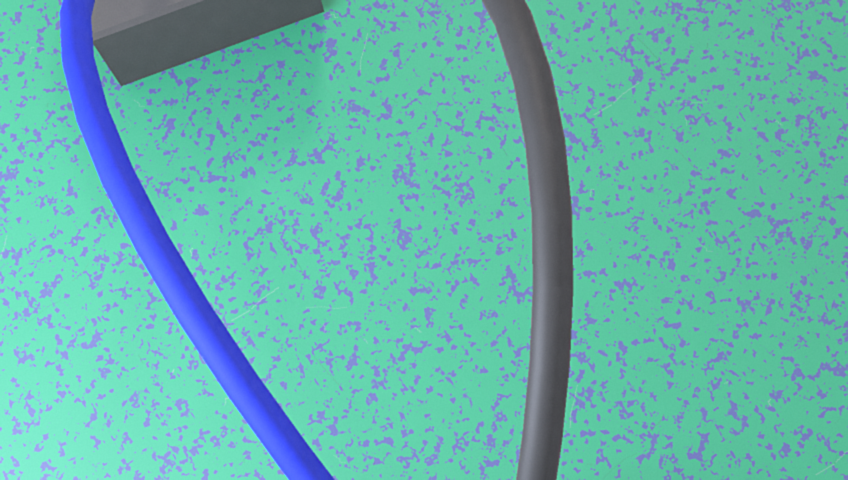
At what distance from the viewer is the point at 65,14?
604 millimetres

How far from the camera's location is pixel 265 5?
0.78 metres

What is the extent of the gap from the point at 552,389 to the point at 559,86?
321 millimetres

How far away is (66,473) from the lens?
0.78 meters

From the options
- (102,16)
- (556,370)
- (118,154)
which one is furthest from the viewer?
(102,16)

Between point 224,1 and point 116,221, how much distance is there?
0.337ft

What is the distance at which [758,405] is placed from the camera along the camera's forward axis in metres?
0.77

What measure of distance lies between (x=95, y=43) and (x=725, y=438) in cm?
28.2

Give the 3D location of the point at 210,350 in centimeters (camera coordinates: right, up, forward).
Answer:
(-5.6, -2.9, 52.8)

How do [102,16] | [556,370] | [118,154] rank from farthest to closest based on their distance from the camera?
[102,16] > [118,154] > [556,370]

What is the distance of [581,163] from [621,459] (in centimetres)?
11.8

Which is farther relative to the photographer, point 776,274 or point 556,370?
point 776,274

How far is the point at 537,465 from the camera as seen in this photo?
503mm

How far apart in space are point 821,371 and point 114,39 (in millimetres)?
298

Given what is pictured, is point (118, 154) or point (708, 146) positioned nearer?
point (118, 154)

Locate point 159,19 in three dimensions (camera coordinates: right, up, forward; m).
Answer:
(-0.099, 0.083, 0.752)

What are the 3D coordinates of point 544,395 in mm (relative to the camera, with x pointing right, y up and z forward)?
(30, -39, 498)

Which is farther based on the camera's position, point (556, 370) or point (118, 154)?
point (118, 154)

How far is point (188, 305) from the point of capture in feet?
1.74

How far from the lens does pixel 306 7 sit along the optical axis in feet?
2.62

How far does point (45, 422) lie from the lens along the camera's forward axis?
782 mm

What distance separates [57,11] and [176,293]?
1.035 feet

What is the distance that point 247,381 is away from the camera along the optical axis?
1.725 feet
